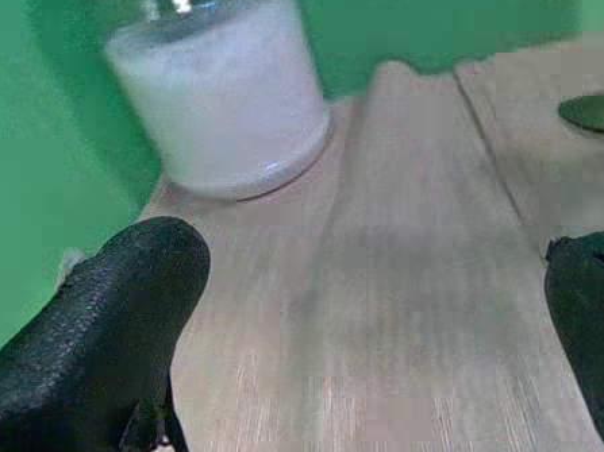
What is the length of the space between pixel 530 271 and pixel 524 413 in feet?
0.206

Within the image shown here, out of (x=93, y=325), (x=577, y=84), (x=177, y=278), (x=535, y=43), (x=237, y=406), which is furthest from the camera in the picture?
(x=535, y=43)

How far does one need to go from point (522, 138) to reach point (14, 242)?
254 mm

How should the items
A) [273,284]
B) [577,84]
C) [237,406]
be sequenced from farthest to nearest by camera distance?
[577,84] > [273,284] > [237,406]

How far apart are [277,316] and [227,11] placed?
0.497 ft

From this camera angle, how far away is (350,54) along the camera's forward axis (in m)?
0.365

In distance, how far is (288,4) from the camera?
305 mm

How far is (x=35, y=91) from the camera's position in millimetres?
275

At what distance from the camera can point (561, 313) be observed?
9.4cm

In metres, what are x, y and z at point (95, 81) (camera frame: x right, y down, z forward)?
(-0.117, -0.082, 0.314)

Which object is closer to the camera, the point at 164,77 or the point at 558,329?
the point at 558,329

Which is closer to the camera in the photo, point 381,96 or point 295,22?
point 295,22

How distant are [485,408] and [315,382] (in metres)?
0.064

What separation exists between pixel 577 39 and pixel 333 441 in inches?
11.61

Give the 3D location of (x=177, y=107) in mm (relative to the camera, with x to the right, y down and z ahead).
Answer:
(-65, -62, 288)

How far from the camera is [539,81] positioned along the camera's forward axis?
12.58 inches

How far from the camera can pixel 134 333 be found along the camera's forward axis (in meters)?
0.073

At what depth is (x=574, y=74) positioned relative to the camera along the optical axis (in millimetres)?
313

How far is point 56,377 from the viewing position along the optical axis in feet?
0.199

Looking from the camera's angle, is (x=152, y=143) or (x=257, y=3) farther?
(x=152, y=143)

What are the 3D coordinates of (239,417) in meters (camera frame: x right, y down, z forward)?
(-0.023, 0.073, 0.213)

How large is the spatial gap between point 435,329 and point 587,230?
0.260ft

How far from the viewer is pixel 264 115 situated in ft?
0.980
